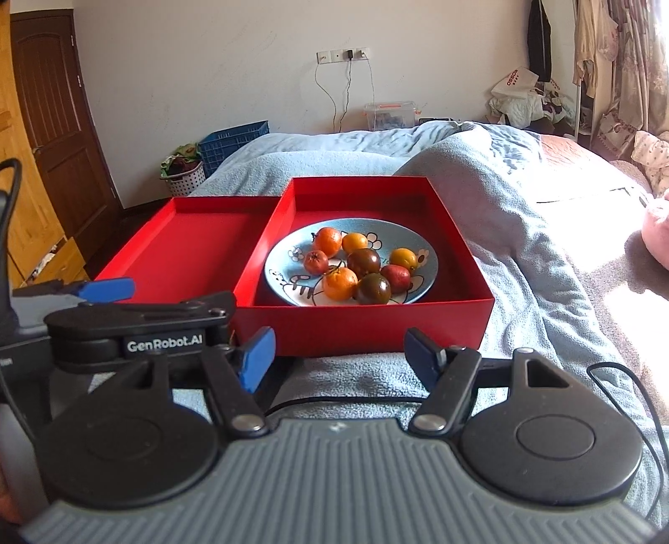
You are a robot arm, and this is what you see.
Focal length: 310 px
Who's farther from the camera here, point (125, 162) or point (483, 212)?
point (125, 162)
Where in the image do you see a shallow red tray, and how far from the camera (in cm)?
(188, 247), 45.2 cm
In this picture, how far from the camera is point (531, 208), in cm?
about 45.5 cm
Where in the image do you see the deep red box, and how far from the camera (in cm)?
(364, 331), 25.8 cm
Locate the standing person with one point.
I can't spot any standing person.
Which is the more distant of the blue patterned plate and point (106, 158)?
point (106, 158)
